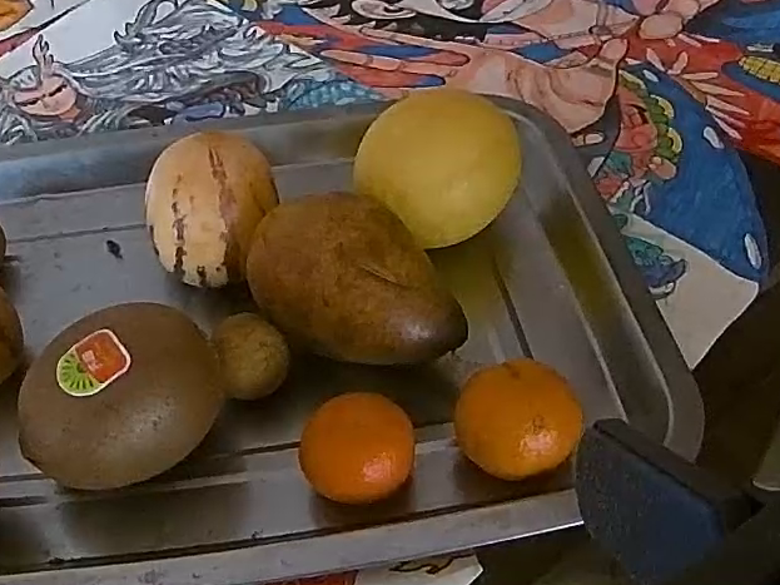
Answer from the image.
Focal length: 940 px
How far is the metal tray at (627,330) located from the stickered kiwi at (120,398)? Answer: 6 inches
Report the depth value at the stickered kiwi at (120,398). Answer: 10 inches
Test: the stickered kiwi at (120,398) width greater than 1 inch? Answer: Yes
